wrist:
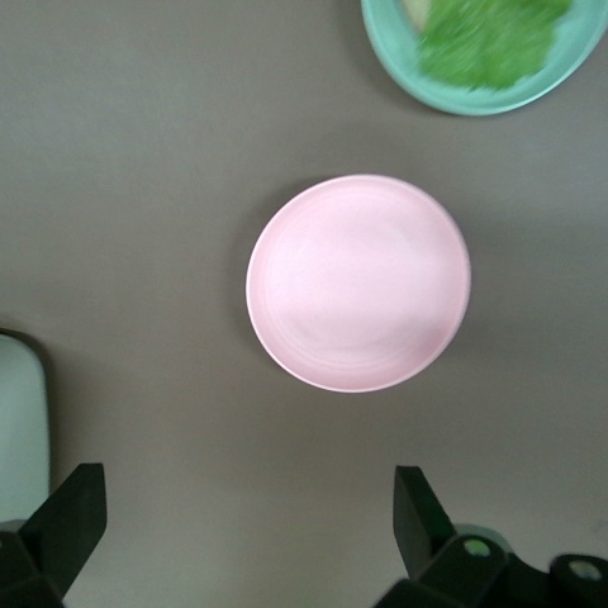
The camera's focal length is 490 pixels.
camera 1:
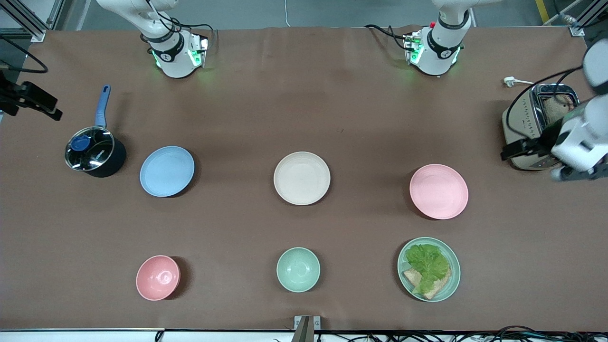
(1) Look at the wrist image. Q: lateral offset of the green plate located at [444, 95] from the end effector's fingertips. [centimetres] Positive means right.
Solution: 14.6
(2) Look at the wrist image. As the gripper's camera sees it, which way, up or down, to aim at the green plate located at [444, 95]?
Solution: up
